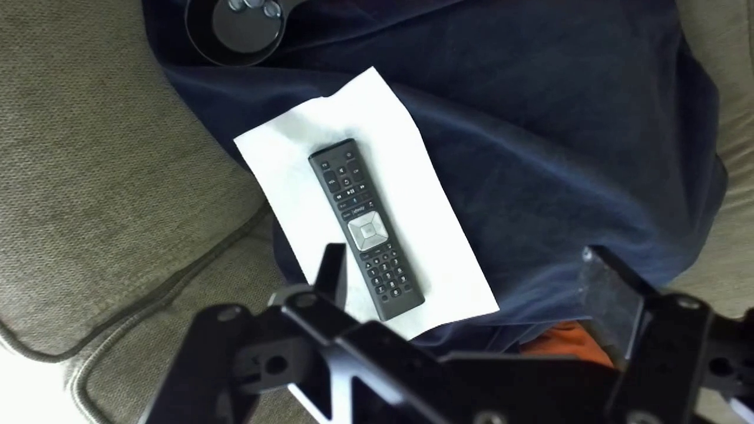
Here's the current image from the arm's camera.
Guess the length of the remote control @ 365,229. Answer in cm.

19.0 cm

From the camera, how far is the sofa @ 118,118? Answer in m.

0.383 m

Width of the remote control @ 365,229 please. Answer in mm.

47 mm

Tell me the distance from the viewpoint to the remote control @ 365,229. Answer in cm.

44.2 cm

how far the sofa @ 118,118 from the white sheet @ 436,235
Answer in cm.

31.6 cm

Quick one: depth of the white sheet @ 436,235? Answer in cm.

44.8 cm

